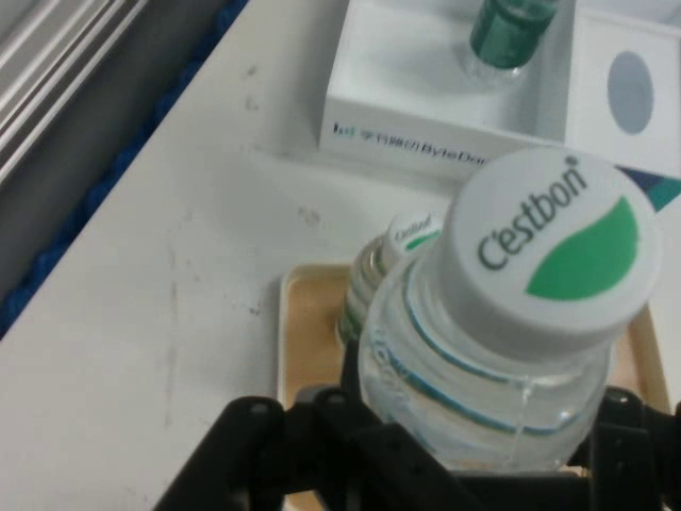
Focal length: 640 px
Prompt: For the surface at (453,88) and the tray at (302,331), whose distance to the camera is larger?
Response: the surface at (453,88)

